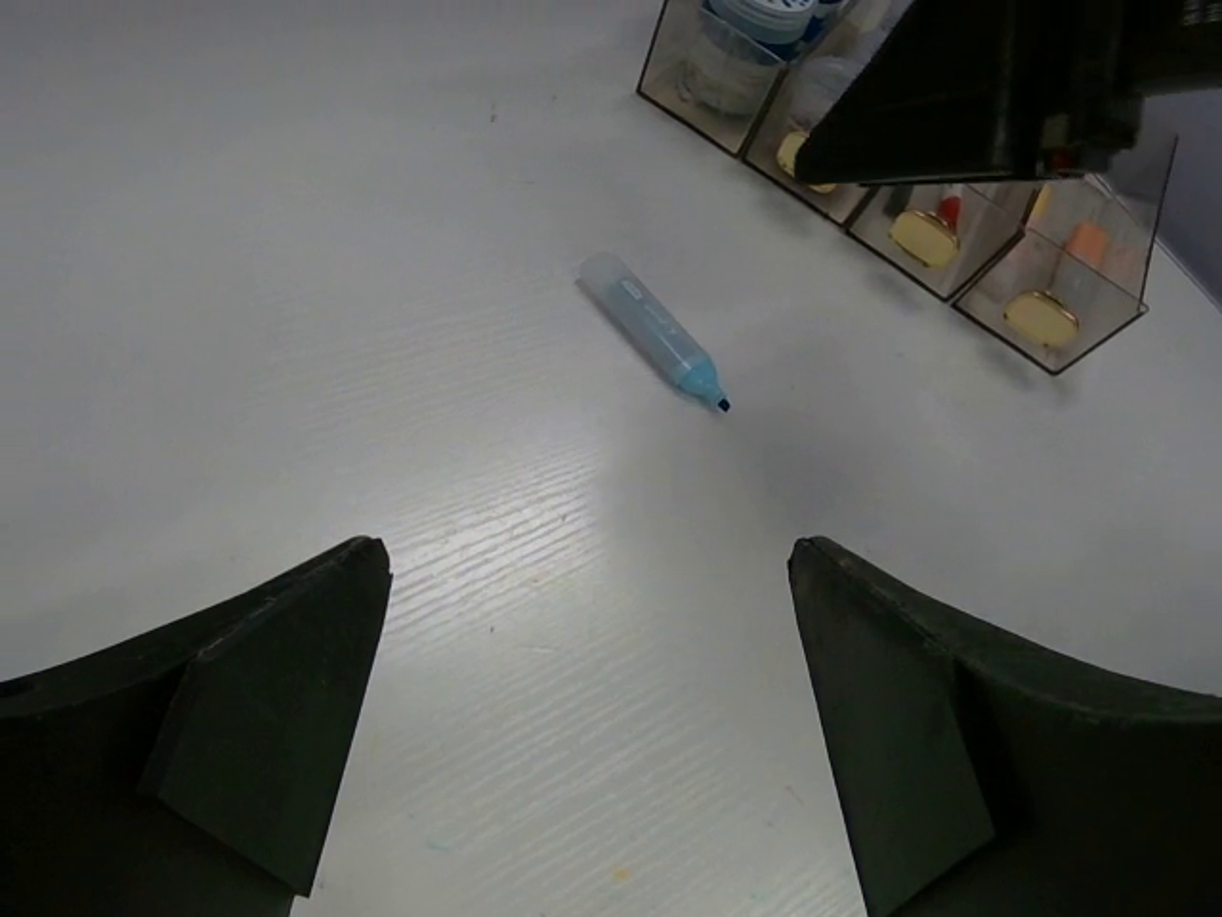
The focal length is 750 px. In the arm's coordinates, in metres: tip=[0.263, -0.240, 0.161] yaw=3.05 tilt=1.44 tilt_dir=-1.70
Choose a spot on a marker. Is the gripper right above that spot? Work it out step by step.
Marker: pixel (642, 319)
Where the gripper would land: (488, 720)
Offset right in the image ≈ 0.057 m
Offset up in the image ≈ 0.190 m
Image right, in the arm's axes = (cos(yaw), sin(yaw)) = (cos(3.05), sin(3.05)) = (-0.996, 0.091)
Image up, in the arm's axes = (-sin(yaw), cos(yaw)) = (-0.091, -0.996)
Move = offset right · image right + offset up · image up = 0.057 · (-0.996, 0.091) + 0.190 · (-0.091, -0.996) = (-0.074, -0.184) m
Goal = tip + move = (0.263, -0.240) + (-0.074, -0.184) = (0.189, -0.424) m
Length of the move = √((-0.074)² + (-0.184)²) = 0.198 m
Lined up (within 0.02 m)? 0.198 ≥ 0.02, so no
